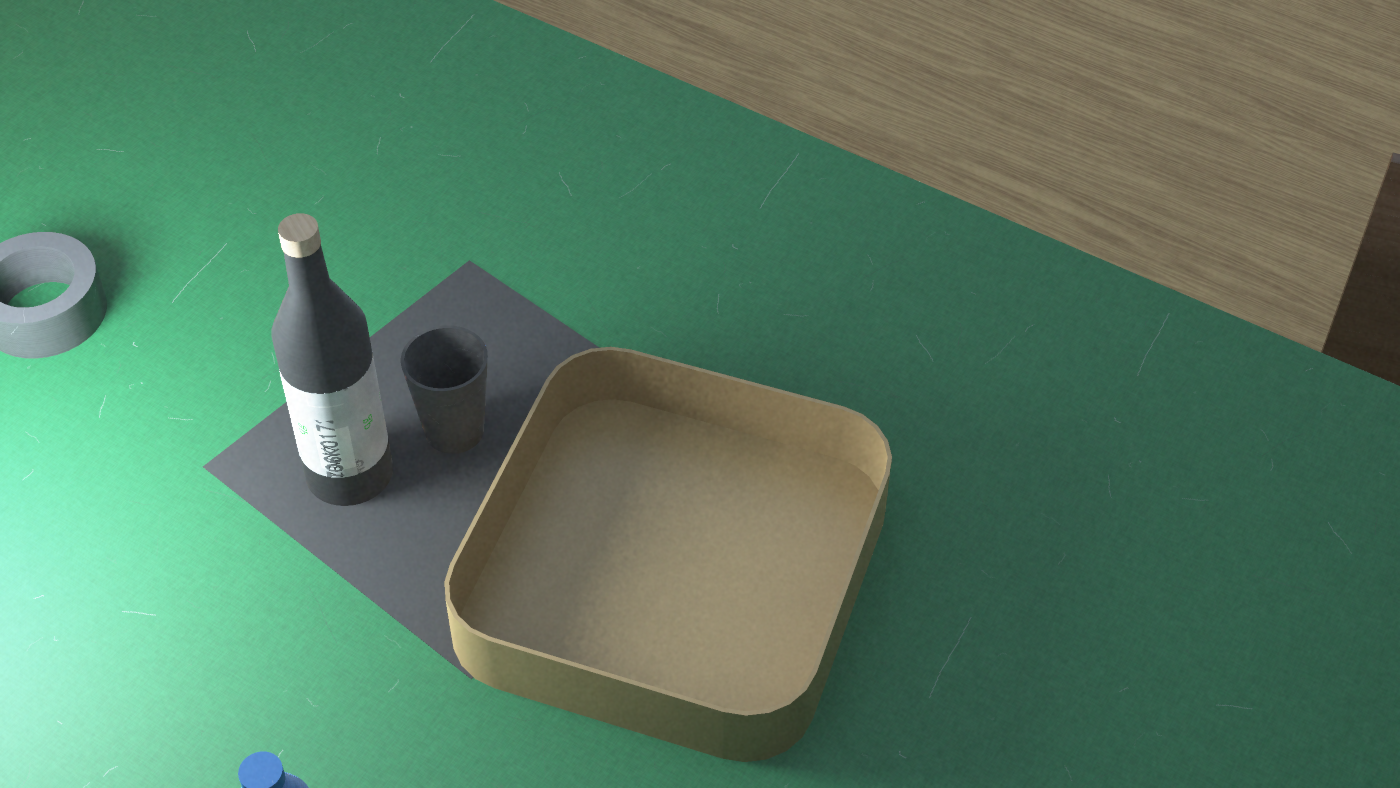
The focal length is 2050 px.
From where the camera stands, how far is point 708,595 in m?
1.70

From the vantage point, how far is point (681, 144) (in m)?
2.05

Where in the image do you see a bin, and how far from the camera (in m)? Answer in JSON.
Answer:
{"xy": [671, 552], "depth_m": 1.724}

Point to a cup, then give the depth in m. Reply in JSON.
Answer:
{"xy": [444, 368], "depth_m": 1.788}

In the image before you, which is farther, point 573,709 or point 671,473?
point 671,473

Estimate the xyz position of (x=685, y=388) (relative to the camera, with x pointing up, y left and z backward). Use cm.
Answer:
(0.5, 1.3, -178.8)

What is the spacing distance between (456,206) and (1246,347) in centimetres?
75.8

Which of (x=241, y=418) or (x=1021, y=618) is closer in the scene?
(x=1021, y=618)

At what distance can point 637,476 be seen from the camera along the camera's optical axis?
1.77 metres

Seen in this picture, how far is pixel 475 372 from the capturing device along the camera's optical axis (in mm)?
1779

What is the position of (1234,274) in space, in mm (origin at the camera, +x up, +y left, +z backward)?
(165, -738, -2831)

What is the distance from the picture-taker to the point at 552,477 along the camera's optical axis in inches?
69.85

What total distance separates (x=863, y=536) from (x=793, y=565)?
88mm

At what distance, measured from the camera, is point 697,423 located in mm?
1813

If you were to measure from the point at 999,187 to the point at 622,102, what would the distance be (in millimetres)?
993

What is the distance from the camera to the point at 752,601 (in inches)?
66.63

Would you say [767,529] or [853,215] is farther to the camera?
[853,215]

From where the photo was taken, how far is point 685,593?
5.568 feet

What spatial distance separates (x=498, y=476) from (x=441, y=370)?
0.476 feet
